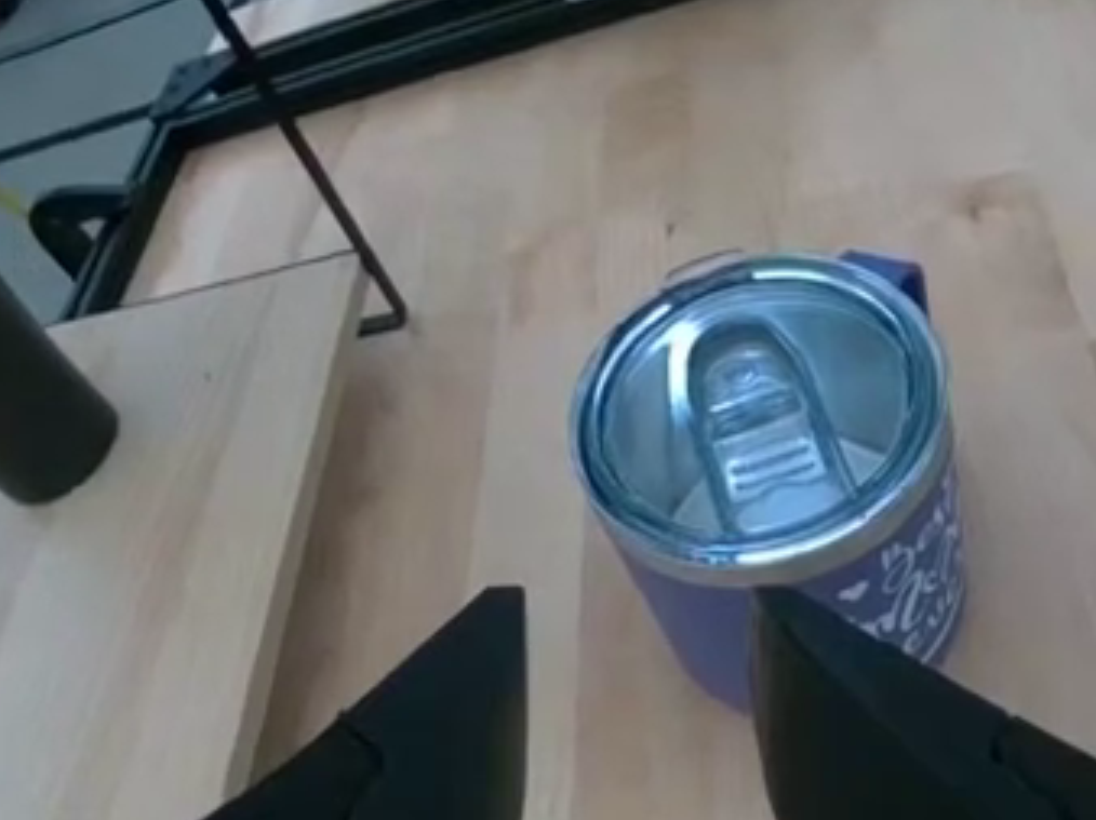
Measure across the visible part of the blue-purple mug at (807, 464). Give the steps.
Actual size ≈ 8.9 cm
Edges: (599, 515), (952, 429)
Apparent size = √((952 − 599)² + (515 − 429)²) = 363 px
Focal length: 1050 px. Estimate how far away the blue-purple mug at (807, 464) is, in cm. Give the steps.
Depth = focal length × actual size ÷ apparent size = 1050 × 8.9 ÷ 363 = 25.7 cm
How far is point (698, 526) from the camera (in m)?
0.26
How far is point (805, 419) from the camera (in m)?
0.27
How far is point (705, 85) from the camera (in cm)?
54.2
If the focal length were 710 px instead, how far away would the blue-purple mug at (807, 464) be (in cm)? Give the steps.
Depth = focal length × actual size ÷ apparent size = 710 × 8.9 ÷ 363 = 17.4 cm
